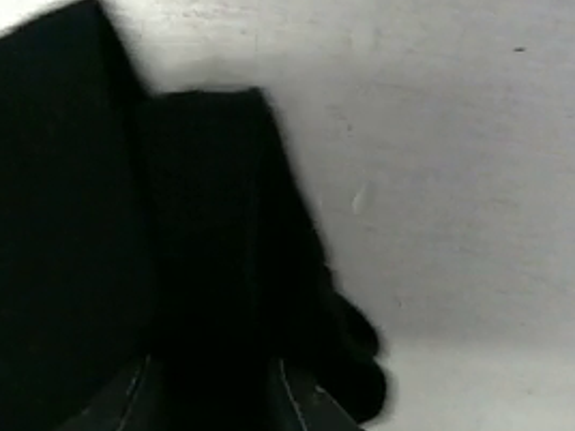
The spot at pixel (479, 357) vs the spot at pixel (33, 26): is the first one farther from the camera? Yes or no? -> Yes.
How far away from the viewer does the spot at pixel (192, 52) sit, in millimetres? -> 140 mm.
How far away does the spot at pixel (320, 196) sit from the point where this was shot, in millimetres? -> 152 mm.
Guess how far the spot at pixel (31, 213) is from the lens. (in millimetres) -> 146 mm.
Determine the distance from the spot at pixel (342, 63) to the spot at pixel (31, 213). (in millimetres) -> 59 mm.
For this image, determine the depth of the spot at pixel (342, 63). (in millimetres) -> 141 mm.
